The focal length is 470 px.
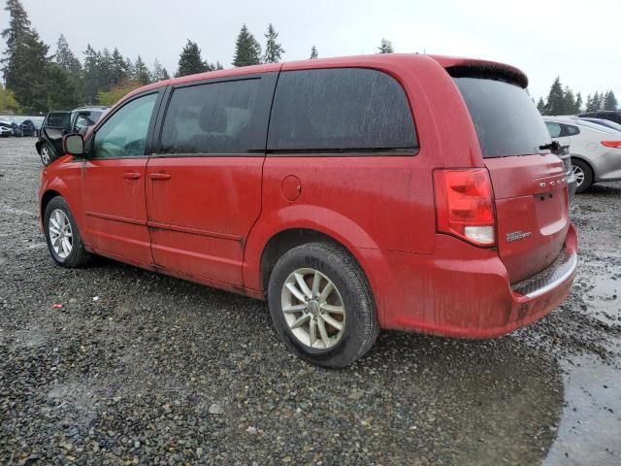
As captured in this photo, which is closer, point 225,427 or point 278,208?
point 225,427

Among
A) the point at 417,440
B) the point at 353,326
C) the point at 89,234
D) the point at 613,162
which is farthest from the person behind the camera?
the point at 613,162

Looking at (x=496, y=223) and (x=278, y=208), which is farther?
(x=278, y=208)

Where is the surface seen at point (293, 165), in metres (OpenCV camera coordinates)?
(-0.10, -0.39, 2.77)

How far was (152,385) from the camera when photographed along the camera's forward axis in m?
2.67

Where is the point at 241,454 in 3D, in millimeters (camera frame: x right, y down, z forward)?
(-312, 996, 2129)

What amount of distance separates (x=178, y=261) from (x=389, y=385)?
182cm

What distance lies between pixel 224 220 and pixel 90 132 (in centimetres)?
202

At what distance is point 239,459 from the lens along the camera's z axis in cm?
210

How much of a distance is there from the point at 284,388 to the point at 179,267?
139 centimetres

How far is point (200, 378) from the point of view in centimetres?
274

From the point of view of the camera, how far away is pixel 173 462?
2.07 m

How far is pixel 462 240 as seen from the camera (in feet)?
7.41

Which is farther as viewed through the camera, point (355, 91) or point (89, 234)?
point (89, 234)

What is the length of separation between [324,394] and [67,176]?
3.43m

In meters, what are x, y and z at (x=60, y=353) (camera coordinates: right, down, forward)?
(-1.59, 0.77, 3.02)

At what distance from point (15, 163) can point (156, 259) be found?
50.4 feet

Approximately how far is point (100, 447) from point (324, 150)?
6.07 ft

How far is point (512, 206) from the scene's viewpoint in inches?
93.2

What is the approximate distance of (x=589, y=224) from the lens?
672cm

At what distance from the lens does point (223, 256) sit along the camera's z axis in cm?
323

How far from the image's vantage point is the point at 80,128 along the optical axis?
45.6ft

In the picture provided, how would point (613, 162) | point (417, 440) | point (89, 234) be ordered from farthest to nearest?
point (613, 162)
point (89, 234)
point (417, 440)
